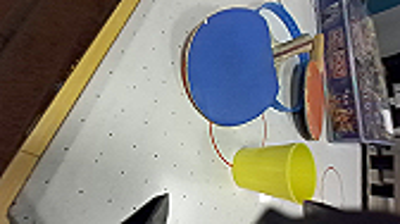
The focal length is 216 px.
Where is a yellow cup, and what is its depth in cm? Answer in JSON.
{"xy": [275, 172], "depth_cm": 24.5}
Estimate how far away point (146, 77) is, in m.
0.232
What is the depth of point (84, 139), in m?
0.187
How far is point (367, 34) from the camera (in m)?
0.629
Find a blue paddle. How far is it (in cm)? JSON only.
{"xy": [232, 65], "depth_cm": 29.0}
